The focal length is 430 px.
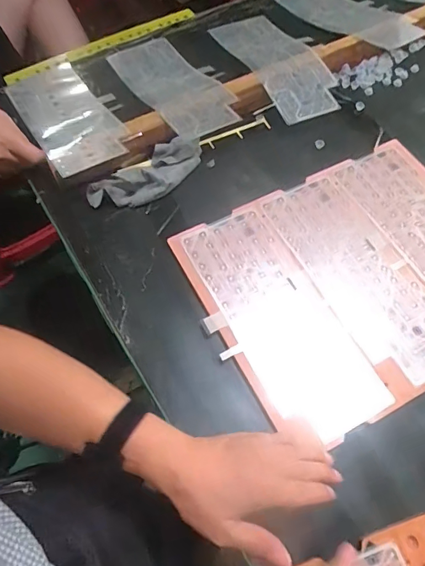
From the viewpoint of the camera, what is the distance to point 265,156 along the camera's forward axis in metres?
0.64

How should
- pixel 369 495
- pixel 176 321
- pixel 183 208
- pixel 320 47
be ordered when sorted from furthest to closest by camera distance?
pixel 320 47 > pixel 183 208 > pixel 176 321 > pixel 369 495

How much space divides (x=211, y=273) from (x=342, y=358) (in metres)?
0.19

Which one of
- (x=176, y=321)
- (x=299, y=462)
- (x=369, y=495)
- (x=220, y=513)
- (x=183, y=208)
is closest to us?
(x=220, y=513)

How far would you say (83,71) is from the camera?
29.62 inches

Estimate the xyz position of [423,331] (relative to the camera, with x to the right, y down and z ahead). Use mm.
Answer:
(248, 57, 503)

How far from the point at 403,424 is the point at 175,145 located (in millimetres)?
467

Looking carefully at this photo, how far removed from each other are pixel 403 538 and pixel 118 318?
1.237 feet

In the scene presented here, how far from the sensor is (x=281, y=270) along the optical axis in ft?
1.79

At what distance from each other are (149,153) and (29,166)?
0.17 meters

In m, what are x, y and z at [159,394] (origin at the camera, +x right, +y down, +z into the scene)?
(-0.060, 0.128, 0.490)

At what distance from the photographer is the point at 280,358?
48.9cm

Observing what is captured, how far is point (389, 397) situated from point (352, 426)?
0.177 feet

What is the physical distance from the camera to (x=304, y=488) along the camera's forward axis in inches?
14.60

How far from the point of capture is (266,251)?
55.9cm

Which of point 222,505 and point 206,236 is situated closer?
point 222,505

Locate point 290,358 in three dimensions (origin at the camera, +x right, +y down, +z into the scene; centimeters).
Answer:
(8.9, 8.6, 48.7)

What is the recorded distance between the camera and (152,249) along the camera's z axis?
0.58 m

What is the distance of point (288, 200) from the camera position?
1.956 ft

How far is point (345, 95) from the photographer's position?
0.69m

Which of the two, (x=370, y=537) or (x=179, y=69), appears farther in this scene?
(x=179, y=69)

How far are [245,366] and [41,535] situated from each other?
25.1 cm

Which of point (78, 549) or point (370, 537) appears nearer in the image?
point (78, 549)
